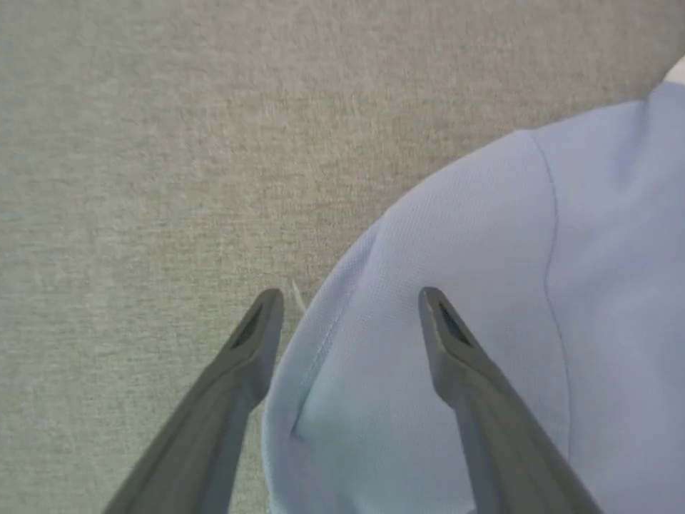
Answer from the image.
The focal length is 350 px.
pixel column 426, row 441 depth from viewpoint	11.1 cm.
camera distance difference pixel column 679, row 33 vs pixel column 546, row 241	2.5 cm.
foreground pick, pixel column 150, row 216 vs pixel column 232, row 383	Pixel column 232, row 383.
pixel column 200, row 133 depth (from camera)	12.6 cm.
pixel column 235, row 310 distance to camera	12.3 cm.
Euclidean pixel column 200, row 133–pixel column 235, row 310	6.3 cm.
